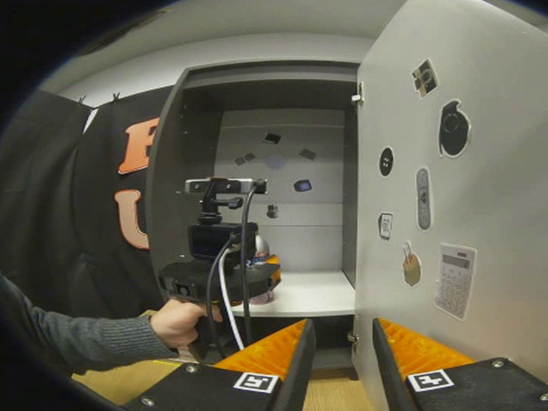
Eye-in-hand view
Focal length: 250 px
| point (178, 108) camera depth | 47.7 centimeters |
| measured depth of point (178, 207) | 54.0 centimeters |
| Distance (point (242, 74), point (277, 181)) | 39.0 centimeters |
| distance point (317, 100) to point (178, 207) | 48.1 centimeters |
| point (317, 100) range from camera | 63.7 centimeters |
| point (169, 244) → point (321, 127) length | 58.4 centimeters |
